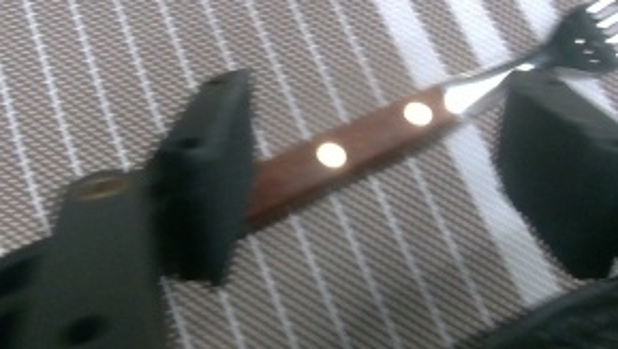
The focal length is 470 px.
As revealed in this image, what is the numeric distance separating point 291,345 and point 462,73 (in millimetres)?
93

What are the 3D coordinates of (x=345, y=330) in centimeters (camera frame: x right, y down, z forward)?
(1.0, 4.1, 12.5)

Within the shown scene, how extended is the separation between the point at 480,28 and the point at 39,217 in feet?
0.459

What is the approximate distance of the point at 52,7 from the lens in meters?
0.144

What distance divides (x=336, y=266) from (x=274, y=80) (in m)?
0.057

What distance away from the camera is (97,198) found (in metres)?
0.076

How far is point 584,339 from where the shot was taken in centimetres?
10.6

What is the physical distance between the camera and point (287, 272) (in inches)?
5.04

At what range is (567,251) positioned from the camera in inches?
3.37

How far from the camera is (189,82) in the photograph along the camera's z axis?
13.9cm

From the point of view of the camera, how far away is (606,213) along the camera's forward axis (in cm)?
7.8

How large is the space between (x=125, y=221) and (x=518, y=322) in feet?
0.282

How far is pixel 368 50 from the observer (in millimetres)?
141

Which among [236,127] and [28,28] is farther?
[28,28]

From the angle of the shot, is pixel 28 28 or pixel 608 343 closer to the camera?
pixel 608 343

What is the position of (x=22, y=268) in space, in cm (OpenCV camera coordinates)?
(-4.3, 1.4, 7.5)

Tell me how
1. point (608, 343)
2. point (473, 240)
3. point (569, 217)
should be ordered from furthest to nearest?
point (473, 240), point (608, 343), point (569, 217)

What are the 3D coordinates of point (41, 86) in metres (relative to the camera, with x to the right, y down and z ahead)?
(-0.077, -0.025, 0.139)

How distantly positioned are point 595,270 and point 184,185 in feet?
0.249

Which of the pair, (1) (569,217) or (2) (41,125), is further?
(2) (41,125)

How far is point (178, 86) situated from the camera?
139 mm

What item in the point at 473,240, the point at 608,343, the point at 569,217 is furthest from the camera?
the point at 473,240
